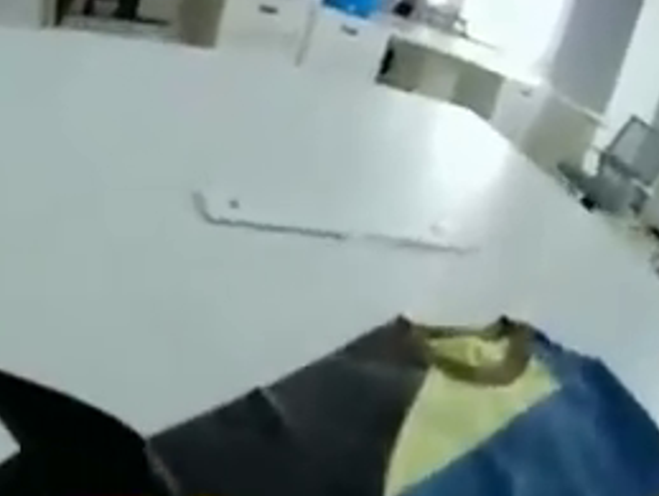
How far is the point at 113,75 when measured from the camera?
0.67 m

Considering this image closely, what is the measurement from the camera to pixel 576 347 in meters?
0.49

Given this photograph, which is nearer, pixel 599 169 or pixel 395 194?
pixel 395 194

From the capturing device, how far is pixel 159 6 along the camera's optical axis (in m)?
4.13

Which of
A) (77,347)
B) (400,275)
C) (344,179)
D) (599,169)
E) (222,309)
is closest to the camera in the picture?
(77,347)

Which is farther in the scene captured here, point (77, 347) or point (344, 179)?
point (344, 179)

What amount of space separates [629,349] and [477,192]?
30.7cm

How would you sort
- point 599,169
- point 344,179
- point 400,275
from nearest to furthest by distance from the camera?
point 400,275 → point 344,179 → point 599,169

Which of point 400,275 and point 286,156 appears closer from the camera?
point 400,275

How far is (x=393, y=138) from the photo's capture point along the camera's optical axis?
80.3cm

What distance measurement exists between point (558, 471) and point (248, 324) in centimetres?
22.9

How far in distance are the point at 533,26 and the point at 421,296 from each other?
5.11 m

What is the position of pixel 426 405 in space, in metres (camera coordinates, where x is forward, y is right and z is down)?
(0.316, 0.062, 0.092)

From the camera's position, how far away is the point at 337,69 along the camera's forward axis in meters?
2.45

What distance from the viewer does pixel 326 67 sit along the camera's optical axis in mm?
2425

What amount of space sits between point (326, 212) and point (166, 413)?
29.7 centimetres

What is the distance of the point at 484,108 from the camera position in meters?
3.02

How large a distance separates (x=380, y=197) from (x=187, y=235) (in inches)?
10.07

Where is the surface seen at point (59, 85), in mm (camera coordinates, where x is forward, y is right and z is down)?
(586, -320, -208)

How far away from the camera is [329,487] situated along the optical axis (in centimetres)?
24.6

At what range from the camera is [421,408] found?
31.3 centimetres

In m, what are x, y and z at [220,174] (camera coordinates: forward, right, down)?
(0.513, -0.104, -0.072)

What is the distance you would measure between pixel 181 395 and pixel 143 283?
0.318 feet
